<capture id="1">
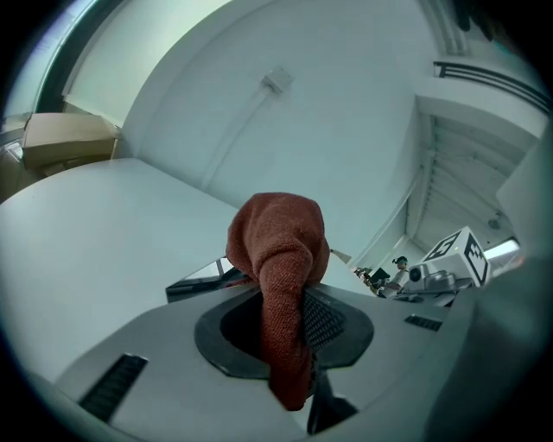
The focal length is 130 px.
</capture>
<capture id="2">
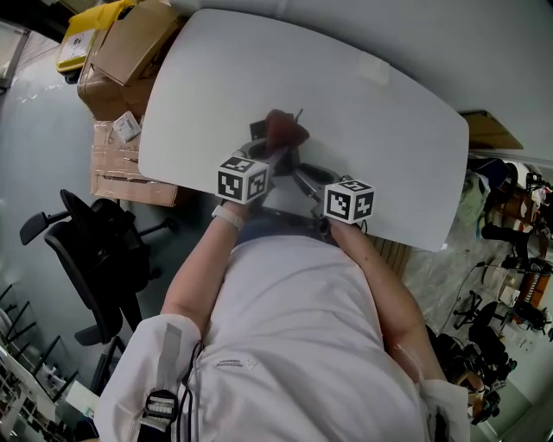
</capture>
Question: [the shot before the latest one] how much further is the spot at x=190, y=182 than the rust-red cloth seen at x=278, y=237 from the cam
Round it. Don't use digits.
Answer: thirty-two centimetres

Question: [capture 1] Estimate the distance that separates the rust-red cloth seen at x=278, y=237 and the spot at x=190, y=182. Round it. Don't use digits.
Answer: forty-eight centimetres

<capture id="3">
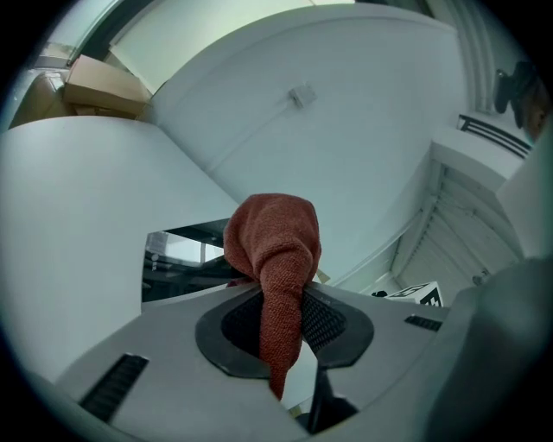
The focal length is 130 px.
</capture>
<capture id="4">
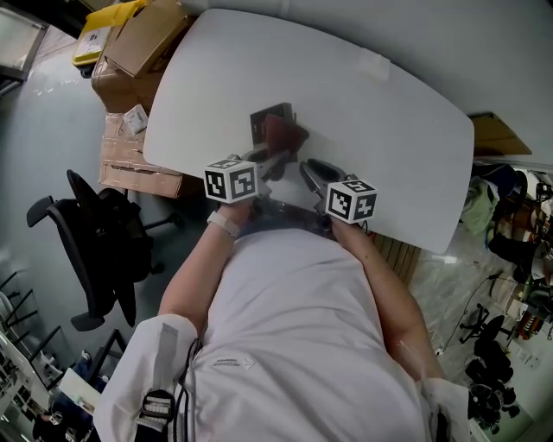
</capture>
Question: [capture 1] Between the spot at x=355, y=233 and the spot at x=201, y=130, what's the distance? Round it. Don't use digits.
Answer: one hundred thirty-seven centimetres

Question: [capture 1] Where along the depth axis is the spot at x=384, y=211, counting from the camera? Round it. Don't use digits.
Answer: one hundred twenty-eight centimetres

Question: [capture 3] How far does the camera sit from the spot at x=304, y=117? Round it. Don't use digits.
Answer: forty-six centimetres

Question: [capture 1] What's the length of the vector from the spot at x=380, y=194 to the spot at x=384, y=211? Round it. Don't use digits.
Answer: forty-two centimetres

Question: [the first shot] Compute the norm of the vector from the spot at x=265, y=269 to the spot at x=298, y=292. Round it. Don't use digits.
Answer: three centimetres

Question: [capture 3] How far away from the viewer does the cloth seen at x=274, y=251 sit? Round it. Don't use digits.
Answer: nine centimetres

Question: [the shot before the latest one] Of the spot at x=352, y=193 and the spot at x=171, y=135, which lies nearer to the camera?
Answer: the spot at x=171, y=135

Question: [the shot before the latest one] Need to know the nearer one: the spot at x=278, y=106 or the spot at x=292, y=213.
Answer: the spot at x=292, y=213

